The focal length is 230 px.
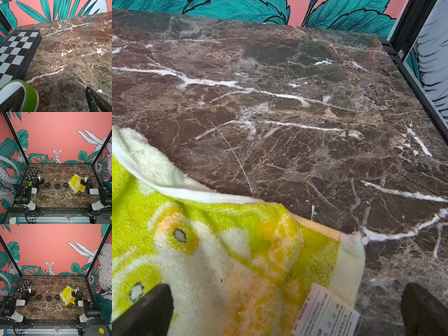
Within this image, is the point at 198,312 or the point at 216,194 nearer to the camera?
the point at 198,312

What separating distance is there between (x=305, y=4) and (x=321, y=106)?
212 mm

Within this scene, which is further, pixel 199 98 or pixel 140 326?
pixel 199 98

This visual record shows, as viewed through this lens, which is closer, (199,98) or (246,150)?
(246,150)

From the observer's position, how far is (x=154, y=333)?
0.281 feet

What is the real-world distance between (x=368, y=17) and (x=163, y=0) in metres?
0.336

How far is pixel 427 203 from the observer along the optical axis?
0.204m

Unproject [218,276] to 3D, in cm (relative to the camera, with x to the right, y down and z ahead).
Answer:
(-3.9, 6.4, 14.8)

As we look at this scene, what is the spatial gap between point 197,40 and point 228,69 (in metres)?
0.071

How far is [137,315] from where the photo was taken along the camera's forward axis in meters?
0.076

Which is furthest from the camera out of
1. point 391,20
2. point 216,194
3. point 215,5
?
point 391,20

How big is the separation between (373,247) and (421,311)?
9.8cm

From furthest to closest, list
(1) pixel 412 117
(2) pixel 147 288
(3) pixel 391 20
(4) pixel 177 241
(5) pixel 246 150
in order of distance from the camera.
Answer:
(3) pixel 391 20 → (1) pixel 412 117 → (5) pixel 246 150 → (4) pixel 177 241 → (2) pixel 147 288

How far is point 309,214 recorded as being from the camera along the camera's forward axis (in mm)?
185

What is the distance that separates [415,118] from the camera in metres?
0.272

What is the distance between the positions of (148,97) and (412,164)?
27.2 cm

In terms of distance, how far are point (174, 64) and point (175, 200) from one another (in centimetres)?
17.4

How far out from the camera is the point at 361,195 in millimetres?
201

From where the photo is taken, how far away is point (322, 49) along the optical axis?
1.094ft

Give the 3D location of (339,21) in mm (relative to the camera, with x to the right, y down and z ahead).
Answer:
(105, -237, 392)

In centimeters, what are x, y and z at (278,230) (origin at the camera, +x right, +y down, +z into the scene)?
(-0.1, 4.1, 16.6)

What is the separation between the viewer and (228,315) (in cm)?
13.6

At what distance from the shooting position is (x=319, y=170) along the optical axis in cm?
21.0
